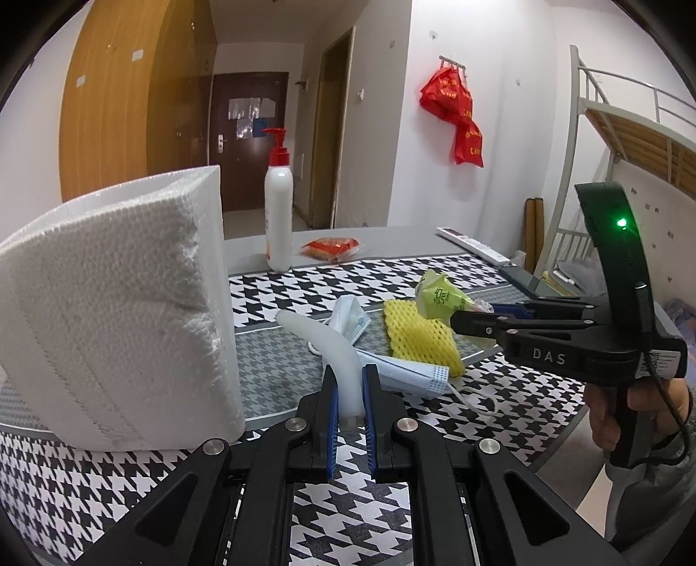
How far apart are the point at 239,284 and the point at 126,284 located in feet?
0.88

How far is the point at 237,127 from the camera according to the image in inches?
110.51

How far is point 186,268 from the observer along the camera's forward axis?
0.09 m

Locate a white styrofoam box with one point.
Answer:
(117, 309)

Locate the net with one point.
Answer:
(420, 337)

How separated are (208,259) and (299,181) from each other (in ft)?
11.29

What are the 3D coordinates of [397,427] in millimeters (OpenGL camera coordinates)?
(15, -40, -78)

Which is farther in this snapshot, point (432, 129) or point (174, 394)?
point (432, 129)

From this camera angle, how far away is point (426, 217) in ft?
5.01

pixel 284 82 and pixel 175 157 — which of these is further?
pixel 284 82

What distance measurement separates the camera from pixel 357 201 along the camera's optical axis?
175.3cm

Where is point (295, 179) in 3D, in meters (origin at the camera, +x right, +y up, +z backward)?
(-0.751, 1.686, -3.330)

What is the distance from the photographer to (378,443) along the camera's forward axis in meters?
0.07

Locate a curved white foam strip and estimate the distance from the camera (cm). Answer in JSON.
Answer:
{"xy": [331, 344], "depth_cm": 13.3}

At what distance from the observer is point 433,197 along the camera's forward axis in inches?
57.93

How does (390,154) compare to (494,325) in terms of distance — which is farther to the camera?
(390,154)

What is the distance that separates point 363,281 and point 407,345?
151 mm

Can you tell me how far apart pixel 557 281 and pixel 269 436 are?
5.378 feet

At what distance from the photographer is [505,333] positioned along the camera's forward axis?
14.2 cm

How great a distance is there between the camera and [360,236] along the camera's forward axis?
0.53 meters

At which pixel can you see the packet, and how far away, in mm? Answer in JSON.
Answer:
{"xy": [440, 298], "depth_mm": 205}
